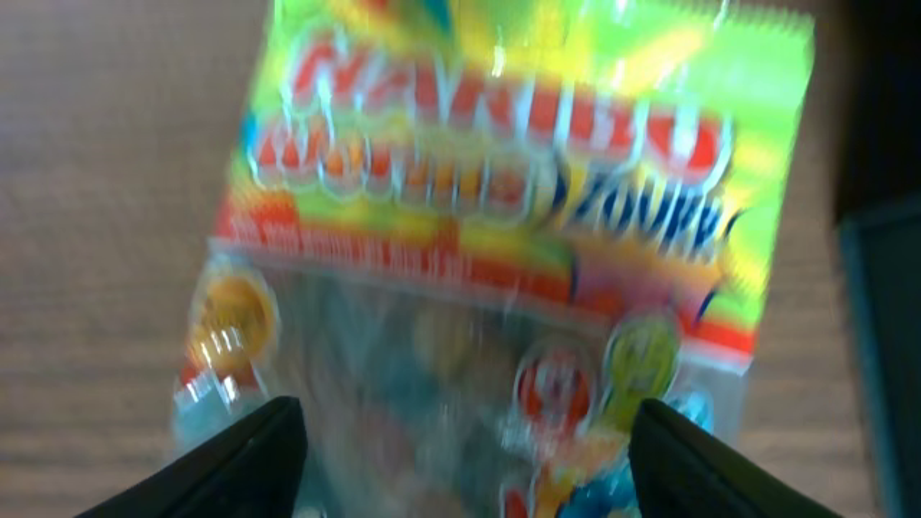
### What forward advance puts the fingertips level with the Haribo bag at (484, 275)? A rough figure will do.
About 2 centimeters, forward only.

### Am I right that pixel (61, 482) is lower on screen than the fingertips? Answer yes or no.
Yes.

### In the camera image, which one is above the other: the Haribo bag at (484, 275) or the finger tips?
The Haribo bag at (484, 275) appears above the finger tips in the camera image.

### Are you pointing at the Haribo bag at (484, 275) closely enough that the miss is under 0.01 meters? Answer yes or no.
No.

